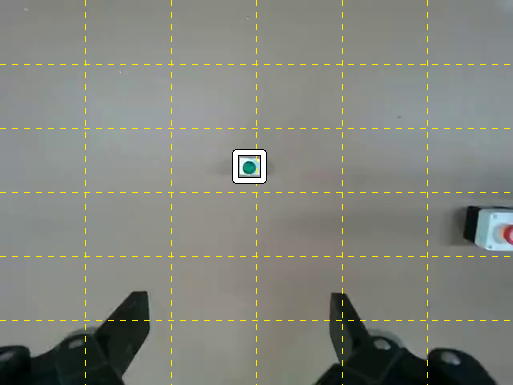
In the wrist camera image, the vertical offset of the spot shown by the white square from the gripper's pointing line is 2.1 inches up.
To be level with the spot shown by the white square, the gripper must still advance 16.1 inches.
